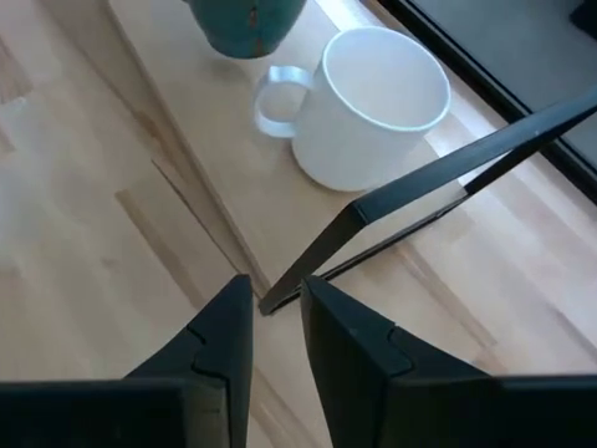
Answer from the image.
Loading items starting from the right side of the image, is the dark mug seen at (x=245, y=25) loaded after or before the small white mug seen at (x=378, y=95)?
after
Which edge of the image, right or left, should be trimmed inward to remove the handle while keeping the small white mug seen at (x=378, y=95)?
left
